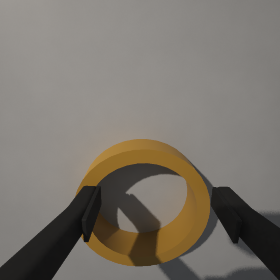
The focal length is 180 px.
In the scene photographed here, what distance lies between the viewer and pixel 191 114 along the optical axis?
0.440ft

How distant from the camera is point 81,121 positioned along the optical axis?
0.435 feet

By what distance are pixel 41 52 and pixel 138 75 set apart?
0.210 feet

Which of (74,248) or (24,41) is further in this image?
(74,248)

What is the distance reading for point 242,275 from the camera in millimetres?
181

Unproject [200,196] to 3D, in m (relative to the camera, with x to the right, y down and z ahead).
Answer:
(0.041, 0.038, 0.126)

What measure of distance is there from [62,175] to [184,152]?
9.7cm

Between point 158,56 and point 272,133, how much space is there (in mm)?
104

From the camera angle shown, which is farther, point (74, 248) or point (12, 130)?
point (74, 248)

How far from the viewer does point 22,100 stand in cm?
12.7

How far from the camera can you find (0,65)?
0.395 feet

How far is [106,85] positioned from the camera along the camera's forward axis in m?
0.13

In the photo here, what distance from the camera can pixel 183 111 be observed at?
133mm

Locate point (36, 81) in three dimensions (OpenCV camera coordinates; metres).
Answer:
(-0.069, -0.039, 0.124)

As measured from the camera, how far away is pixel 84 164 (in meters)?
0.14

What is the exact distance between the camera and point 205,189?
0.408 feet

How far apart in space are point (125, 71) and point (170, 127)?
5.0 cm

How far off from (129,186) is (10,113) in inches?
3.97

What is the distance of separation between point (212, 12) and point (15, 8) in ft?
0.40

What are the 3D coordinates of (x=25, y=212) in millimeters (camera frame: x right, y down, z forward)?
(-93, 59, 151)
